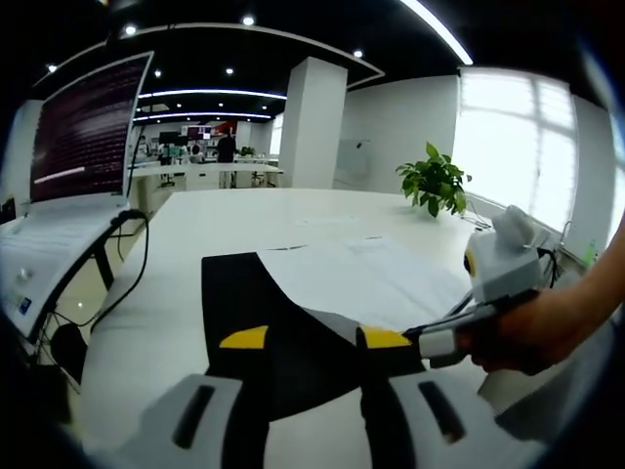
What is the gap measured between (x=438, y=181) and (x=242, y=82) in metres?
5.060

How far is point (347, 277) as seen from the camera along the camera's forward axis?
14.04 inches

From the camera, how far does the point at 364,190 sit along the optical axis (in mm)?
3518

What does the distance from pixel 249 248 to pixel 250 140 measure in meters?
7.082

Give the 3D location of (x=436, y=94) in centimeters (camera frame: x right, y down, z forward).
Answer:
(174.2, -201.5, 206.0)

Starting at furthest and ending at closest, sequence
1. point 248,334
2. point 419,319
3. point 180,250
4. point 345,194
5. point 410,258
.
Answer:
point 345,194, point 410,258, point 180,250, point 419,319, point 248,334

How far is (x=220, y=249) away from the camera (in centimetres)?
40.5

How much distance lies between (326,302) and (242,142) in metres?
7.200

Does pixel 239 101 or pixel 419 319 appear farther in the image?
pixel 239 101

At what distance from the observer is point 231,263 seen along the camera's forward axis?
0.361m

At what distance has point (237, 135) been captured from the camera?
6.036m

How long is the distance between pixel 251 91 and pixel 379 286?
17.232 ft

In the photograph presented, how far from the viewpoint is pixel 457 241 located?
646 mm

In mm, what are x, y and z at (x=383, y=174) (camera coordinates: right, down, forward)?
(1113, -977, 3127)

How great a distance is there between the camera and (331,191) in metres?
1.273

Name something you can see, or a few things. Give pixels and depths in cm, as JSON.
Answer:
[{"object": "potted plant", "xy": [435, 186], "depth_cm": 83.7}, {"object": "black cover", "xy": [245, 292], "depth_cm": 29.1}]

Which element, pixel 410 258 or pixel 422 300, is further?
pixel 410 258

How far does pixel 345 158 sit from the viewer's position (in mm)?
3641
